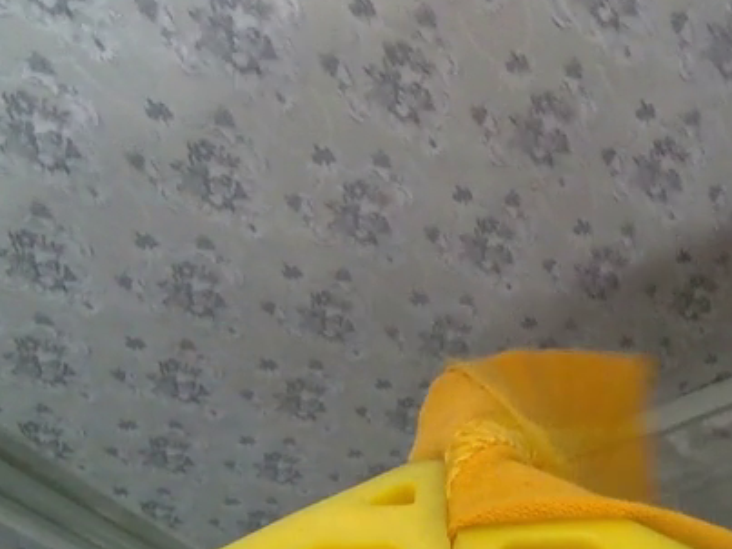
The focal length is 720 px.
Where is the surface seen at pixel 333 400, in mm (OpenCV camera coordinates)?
(-23, 93, 539)

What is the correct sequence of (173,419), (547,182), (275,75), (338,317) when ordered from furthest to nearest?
(173,419)
(338,317)
(547,182)
(275,75)

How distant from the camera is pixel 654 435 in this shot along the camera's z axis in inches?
21.87

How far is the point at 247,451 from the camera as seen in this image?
0.57 meters

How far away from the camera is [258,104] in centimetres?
37.0

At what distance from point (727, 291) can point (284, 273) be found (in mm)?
319

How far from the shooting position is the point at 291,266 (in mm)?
446

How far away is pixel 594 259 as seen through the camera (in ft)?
1.52

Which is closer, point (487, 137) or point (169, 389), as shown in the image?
point (487, 137)

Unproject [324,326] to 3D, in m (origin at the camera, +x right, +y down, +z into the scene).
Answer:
(-0.027, 0.034, 0.484)

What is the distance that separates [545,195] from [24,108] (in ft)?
0.94

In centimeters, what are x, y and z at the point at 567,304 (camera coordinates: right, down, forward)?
(14.2, 2.1, 49.3)

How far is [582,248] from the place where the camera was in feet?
1.50

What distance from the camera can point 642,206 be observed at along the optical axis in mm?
438

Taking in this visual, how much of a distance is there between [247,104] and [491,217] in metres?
0.16

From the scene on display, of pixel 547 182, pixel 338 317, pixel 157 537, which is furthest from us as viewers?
pixel 157 537

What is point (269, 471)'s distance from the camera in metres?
0.59

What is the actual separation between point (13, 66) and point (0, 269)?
0.436 ft

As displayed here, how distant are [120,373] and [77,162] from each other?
16.8 cm

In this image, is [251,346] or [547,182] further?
[251,346]

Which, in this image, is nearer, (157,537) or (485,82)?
(485,82)

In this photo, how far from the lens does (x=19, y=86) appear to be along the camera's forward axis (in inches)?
13.93

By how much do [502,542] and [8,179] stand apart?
38.3 centimetres
